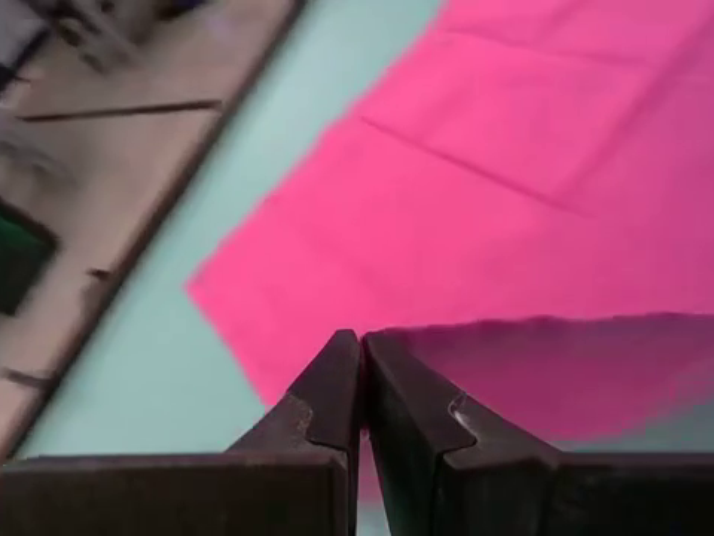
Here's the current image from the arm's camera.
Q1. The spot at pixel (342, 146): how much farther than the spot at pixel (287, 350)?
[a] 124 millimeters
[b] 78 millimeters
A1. [b]

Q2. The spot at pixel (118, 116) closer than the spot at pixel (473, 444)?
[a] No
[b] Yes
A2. [a]

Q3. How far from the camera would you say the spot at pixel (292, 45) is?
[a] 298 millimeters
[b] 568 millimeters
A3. [b]

